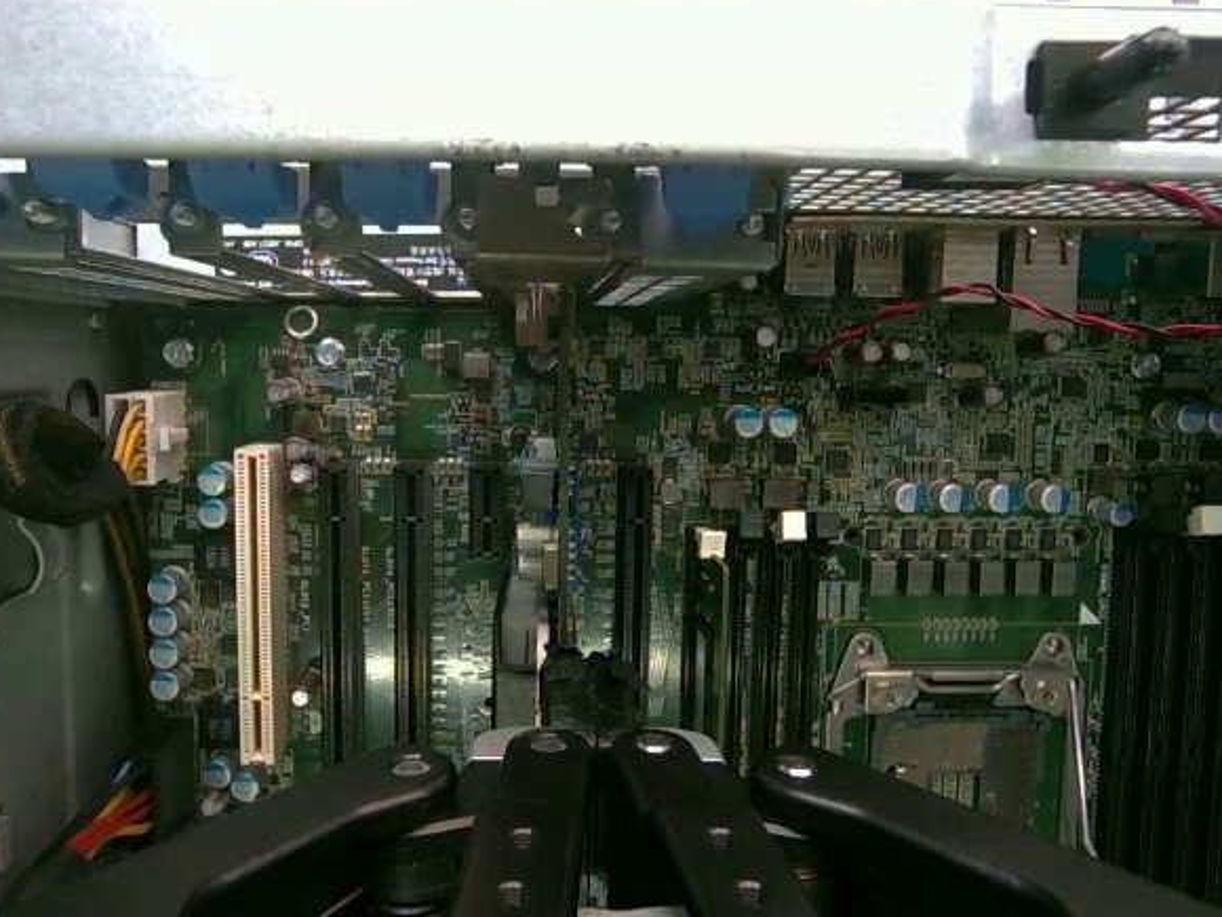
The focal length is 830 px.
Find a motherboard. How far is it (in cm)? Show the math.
Location: (700, 506)
Edge pixels: (150, 512), (1113, 543)
Span in pixels = √((1113 - 150)² + (543 - 512)²) = 963 px
True span ≈ 27.3 cm
Distance from the camera = focal length × true span / span in pixels = 830 × 27.3 / 963 = 23.5 cm
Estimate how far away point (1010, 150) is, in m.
0.08
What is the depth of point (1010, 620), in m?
0.24
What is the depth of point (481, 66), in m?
0.08
